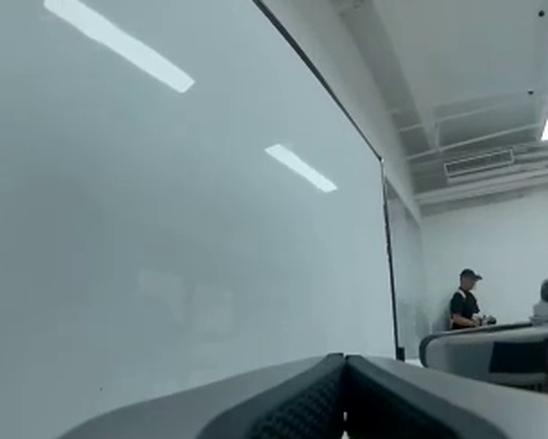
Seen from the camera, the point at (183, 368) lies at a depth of 22 cm.
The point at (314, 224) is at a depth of 43 cm.
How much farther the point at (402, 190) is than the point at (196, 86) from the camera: 253 cm.
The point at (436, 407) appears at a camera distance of 5 cm.
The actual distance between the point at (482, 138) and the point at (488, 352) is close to 355 cm.
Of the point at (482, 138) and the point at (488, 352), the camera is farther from the point at (482, 138).
